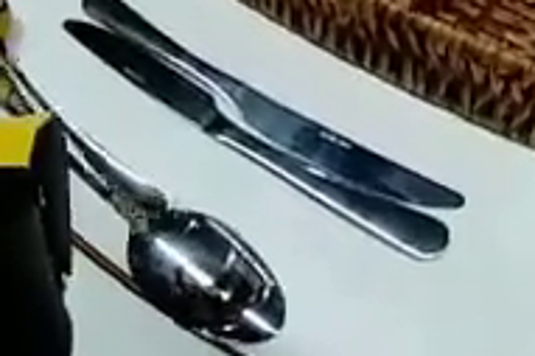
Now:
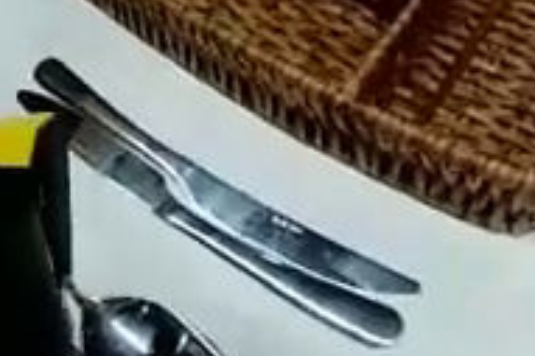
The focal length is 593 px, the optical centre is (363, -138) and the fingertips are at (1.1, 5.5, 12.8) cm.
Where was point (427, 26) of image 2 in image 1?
out of view
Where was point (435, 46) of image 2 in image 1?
out of view
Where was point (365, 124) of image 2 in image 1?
[417, 35]
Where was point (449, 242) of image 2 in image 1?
[493, 156]
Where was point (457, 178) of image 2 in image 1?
[504, 86]
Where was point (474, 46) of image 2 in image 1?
out of view
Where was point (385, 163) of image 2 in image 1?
[431, 82]
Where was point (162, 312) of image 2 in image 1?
[211, 226]
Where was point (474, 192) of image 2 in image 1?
[518, 102]
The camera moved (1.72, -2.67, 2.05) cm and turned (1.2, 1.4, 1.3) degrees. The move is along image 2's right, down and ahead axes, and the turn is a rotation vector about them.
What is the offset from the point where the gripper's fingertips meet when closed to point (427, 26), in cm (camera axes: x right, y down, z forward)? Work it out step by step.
Same point in image 1: out of view, so can't triangulate
Depth ~ 27.9 cm
Right of the camera ~ 3.1 cm
Down from the camera ~ 8.0 cm
Offset = (right, down, depth) - fingertips = (3.1, 8.0, 27.9) - (1.1, 5.5, 12.8) = (2.0, 2.5, 15.1) cm
Is that point where the fingertips would close? no
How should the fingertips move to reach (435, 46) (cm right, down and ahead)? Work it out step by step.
Same point in image 1: out of view, so can't triangulate
Depth ~ 28.7 cm
Right of the camera ~ 3.6 cm
Down from the camera ~ 9.2 cm
Offset = (right, down, depth) - fingertips = (3.6, 9.2, 28.7) - (1.1, 5.5, 12.8) = (2.5, 3.7, 15.9) cm
Is that point where the fingertips would close? no
